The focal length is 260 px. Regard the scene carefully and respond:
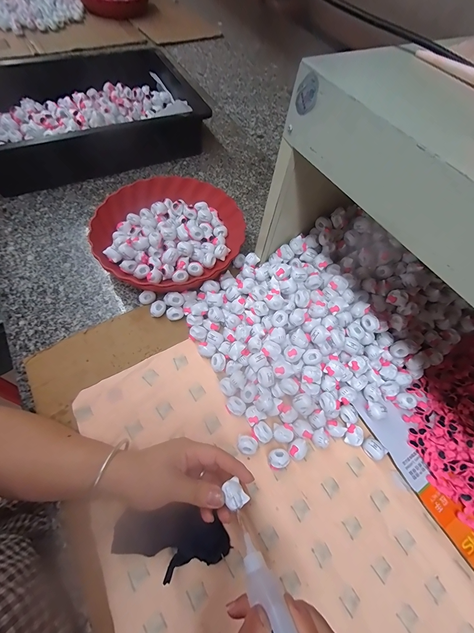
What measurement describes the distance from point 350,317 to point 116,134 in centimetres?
51.5

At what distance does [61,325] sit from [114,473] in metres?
0.23

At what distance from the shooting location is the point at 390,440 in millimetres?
337

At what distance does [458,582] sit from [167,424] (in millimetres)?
365

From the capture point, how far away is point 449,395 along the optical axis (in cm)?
36.1

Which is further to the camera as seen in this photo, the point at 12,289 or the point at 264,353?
the point at 12,289

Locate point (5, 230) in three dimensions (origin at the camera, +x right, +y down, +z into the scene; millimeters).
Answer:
(-395, -147, 449)

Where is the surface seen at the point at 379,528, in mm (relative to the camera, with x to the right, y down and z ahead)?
(165, 245, 304)

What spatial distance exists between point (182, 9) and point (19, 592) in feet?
5.25

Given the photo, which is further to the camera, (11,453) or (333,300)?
(333,300)

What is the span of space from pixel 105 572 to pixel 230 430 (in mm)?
176

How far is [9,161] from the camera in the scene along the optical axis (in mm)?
429

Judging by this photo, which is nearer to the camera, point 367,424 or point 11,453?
point 11,453

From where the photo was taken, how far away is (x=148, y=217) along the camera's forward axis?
0.45m

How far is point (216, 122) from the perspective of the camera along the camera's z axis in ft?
2.18

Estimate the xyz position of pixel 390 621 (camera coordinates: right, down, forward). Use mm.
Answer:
(156, 311, 268)

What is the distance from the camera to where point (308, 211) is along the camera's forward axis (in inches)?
15.20

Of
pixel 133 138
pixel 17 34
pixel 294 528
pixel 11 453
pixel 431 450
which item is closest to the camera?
pixel 11 453

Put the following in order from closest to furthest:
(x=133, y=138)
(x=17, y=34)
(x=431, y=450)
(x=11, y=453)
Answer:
(x=11, y=453)
(x=431, y=450)
(x=133, y=138)
(x=17, y=34)

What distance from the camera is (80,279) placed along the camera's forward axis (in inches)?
16.66

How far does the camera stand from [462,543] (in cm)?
29.3

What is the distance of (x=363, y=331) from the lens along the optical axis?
1.156ft

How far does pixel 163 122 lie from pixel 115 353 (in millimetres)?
437
